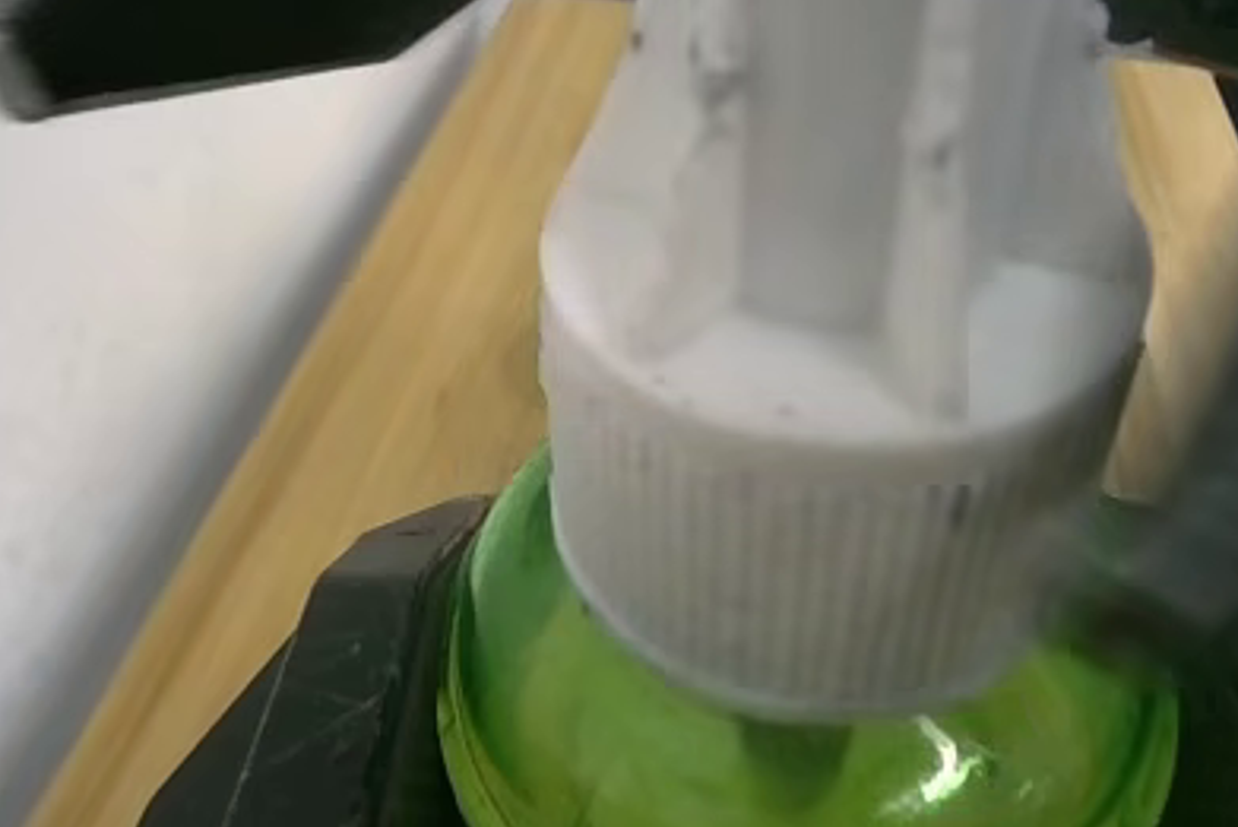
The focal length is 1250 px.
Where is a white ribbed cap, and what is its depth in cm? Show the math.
Position in the image: (843, 258)
Edge pixels: (562, 194), (1125, 194)
Apparent span = 1125 − 562 = 563 px
Physical span ≈ 2.5 cm
Distance from the camera = focal length × physical span / apparent span = 1250 × 2.5 / 563 = 5.6 cm
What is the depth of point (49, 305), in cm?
27.8
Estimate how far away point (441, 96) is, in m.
0.48
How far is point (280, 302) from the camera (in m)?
0.38
